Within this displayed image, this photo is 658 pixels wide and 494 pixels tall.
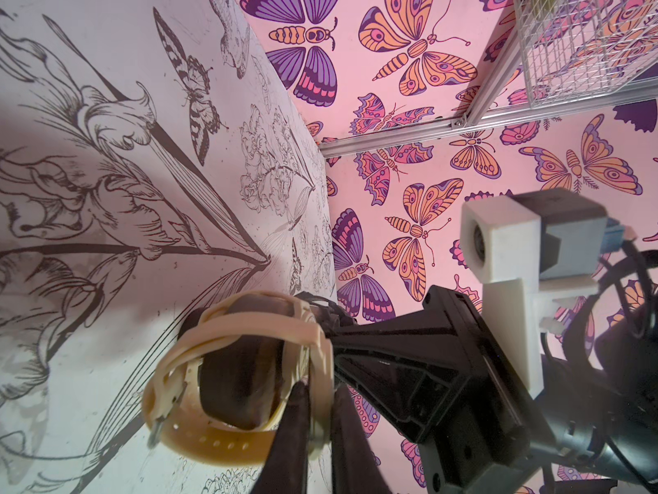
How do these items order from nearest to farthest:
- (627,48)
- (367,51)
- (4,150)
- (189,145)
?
(4,150), (189,145), (367,51), (627,48)

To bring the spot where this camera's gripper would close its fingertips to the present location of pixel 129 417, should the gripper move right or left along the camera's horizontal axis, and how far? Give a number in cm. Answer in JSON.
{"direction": "left", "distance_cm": 9.8}

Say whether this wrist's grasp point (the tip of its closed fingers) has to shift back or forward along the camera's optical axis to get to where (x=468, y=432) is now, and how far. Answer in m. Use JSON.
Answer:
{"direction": "forward", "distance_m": 0.047}

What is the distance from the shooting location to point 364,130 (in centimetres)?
76.4

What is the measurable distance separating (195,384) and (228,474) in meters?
0.16

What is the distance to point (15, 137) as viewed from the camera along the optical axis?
101 mm

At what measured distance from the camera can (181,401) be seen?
10.7 cm

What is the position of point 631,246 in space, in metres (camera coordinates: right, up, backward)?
(0.136, 0.000, -0.128)

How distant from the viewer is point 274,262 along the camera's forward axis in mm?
345

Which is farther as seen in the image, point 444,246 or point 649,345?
point 444,246

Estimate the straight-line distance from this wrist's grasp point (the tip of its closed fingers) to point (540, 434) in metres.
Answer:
0.10

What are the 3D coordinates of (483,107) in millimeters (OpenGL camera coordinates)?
(356, 302, -644)

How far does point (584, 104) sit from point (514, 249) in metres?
0.87

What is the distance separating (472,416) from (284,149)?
0.40 meters

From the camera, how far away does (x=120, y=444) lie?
0.13 m

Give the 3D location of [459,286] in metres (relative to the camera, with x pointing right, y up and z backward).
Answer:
(0.346, -0.098, -0.748)

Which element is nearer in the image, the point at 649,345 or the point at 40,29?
the point at 40,29

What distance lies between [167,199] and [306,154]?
1.448ft

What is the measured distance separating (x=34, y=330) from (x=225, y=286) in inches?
5.24

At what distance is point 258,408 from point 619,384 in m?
0.19

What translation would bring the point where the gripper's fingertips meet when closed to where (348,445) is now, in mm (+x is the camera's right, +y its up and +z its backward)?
(7, 4, 28)

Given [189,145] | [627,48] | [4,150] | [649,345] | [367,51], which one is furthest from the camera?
[627,48]

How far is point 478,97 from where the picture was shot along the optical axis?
627mm

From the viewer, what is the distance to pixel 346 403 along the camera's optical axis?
3.25 inches

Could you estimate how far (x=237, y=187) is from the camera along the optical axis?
0.27 metres

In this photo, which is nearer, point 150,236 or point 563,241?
point 563,241

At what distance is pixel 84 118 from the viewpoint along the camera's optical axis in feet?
0.42
